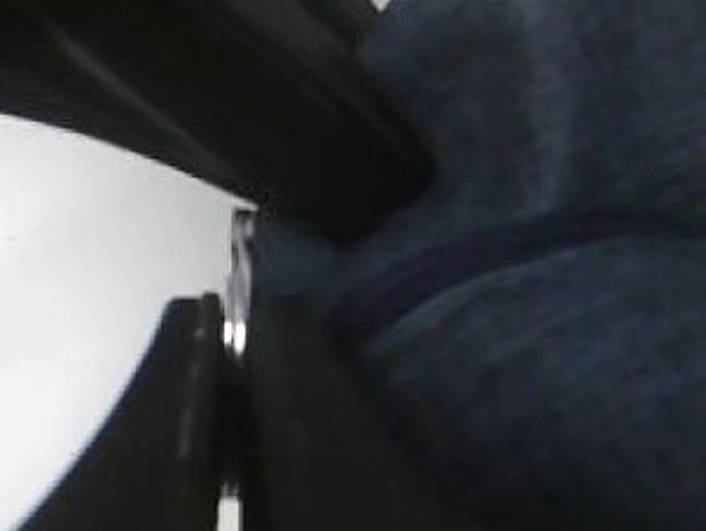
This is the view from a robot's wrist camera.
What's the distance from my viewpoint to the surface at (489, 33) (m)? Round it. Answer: 0.14 m
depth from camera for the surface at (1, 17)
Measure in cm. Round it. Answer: 14 cm
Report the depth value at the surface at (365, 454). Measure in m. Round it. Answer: 0.09 m
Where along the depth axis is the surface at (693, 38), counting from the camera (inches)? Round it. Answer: 5 in
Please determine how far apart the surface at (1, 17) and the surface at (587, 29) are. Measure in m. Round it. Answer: 0.07 m
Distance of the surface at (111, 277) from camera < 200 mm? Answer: no
